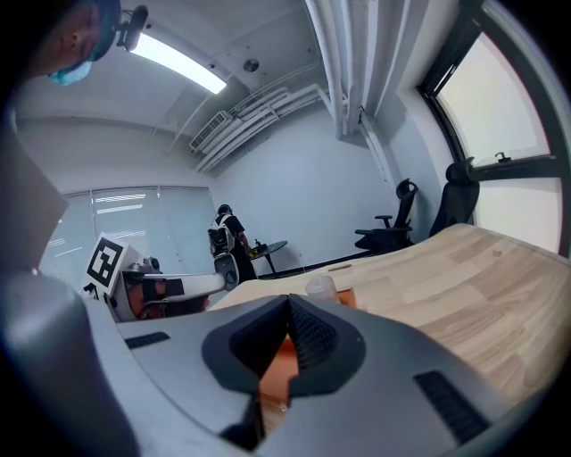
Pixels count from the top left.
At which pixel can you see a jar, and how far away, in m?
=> 321,286, 0.3 metres
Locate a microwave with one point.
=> This image doesn't seem to have a microwave in it.
